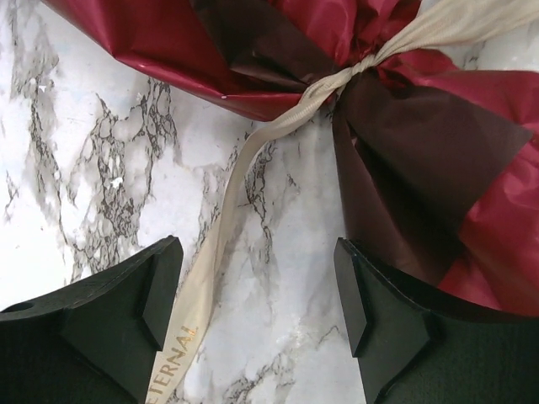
Question: To keep clear of the beige ribbon seen at (456, 21), should the operator jog the gripper to the left or right, as seen in the camera image?
(A) left
(B) right
Answer: (A)

Question: If an object sitting exactly at the photo's centre swapped places with the maroon wrap seen at (436, 151), which way would the maroon wrap seen at (436, 151) move, left or right?
(A) left
(B) right
Answer: (A)

